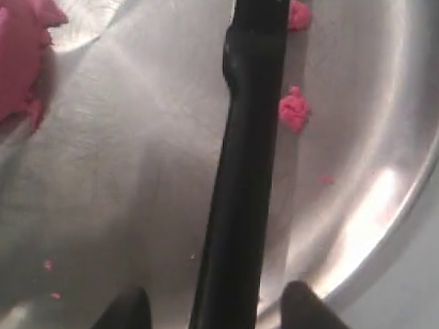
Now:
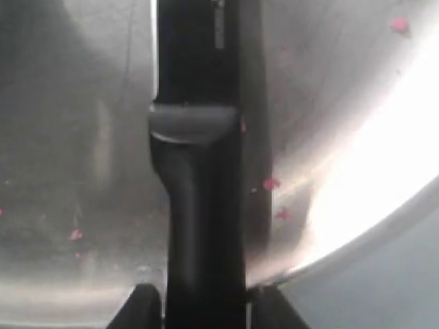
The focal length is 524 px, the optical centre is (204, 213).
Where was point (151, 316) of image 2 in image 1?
on the gripper
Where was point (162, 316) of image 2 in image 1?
on the gripper
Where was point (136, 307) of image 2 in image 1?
on the gripper
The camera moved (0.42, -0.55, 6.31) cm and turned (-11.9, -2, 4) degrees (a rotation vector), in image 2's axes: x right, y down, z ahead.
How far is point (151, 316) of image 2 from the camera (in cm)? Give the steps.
Same point in image 1: it moves with the camera, so can't triangulate
Depth ~ 10.4 cm
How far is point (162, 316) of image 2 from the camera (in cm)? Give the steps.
Same point in image 1: it moves with the camera, so can't triangulate
Depth ~ 10.9 cm
